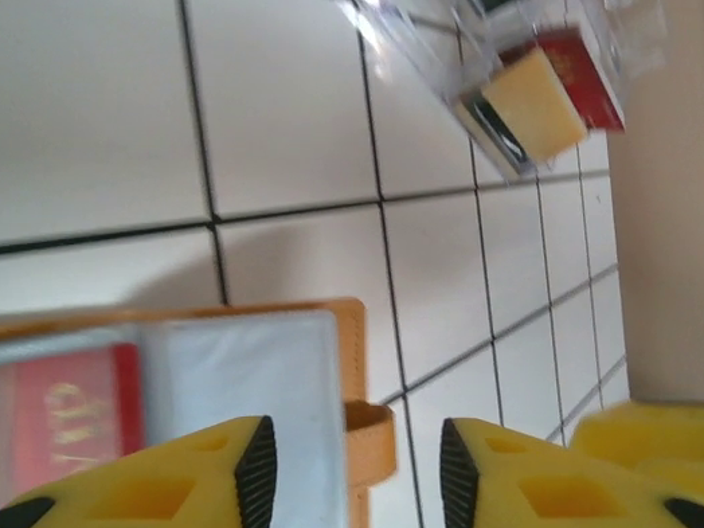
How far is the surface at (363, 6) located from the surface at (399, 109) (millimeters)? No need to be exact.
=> 55 mm
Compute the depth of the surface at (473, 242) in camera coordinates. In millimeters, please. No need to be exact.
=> 337 mm
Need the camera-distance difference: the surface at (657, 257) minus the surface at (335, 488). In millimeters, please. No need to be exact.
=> 410 mm
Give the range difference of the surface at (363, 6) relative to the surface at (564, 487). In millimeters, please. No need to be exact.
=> 191 mm
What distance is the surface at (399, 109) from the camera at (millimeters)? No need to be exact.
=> 282 mm
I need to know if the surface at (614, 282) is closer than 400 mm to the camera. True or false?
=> False
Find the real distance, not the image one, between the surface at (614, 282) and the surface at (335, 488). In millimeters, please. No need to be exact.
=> 472 mm
